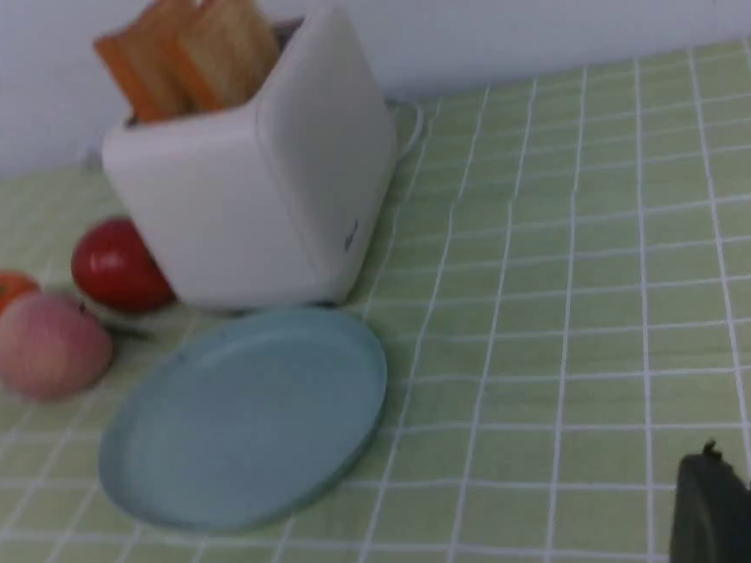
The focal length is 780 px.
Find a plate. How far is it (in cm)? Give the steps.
Position in the image: (241, 427)
Endpoints: (112, 501), (381, 347)
Apparent size = sqrt((381 - 112)**2 + (501 - 347)**2) = 310 px
Real size ~ 18.4 cm
Distance = focal length * real size / apparent size = 780 * 18.4 / 310 = 46.3 cm
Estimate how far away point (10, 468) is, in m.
0.53
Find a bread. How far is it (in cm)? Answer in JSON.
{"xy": [127, 48], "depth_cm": 46.3}
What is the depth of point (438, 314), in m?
0.54
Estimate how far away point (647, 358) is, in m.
0.46
